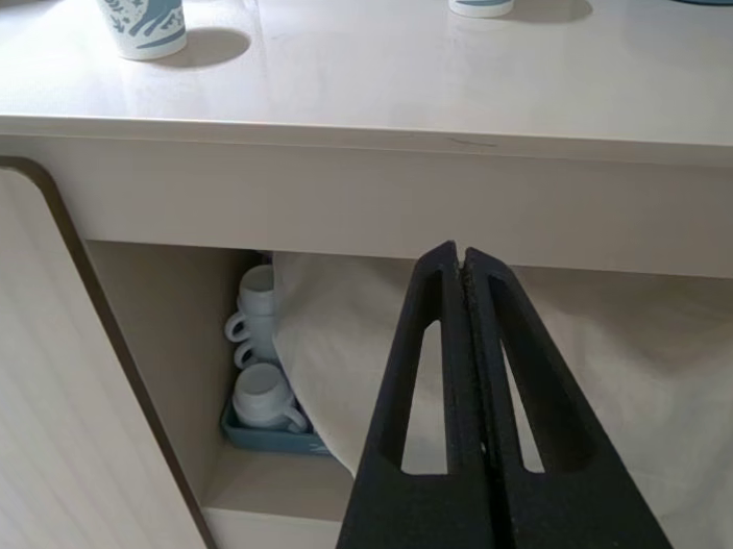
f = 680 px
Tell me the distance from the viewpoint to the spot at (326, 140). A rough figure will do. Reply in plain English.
The depth is 0.42 metres.
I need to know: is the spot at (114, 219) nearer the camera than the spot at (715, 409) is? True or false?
true
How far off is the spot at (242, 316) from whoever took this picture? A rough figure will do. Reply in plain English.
0.81 metres or so.
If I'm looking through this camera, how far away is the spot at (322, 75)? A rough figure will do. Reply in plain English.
0.47 metres.
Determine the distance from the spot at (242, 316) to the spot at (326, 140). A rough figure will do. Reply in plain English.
Somewhere around 0.42 metres.
